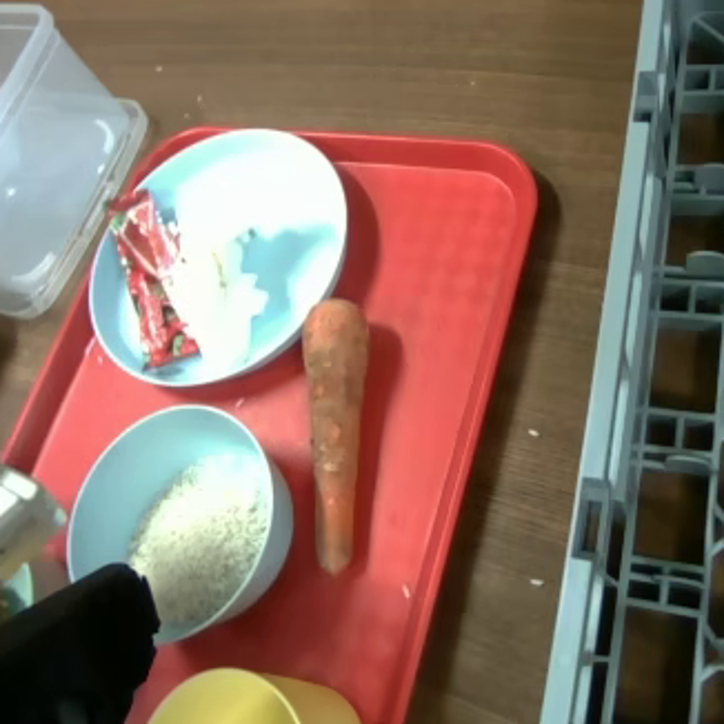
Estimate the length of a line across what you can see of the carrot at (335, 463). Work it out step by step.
Actual size ≈ 14.2 cm
Endpoints: (335, 300), (335, 571)
Size in pixels = 571 − 300 = 271 px
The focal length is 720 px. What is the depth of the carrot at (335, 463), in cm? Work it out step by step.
Depth = focal length × actual size / size in pixels = 720 × 14.2 / 271 = 37.7 cm
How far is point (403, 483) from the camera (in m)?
0.384
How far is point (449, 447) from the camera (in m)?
0.385
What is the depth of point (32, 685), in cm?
7.0
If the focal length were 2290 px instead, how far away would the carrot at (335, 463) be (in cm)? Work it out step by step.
Depth = focal length × actual size / size in pixels = 2290 × 14.2 / 271 = 120.0 cm
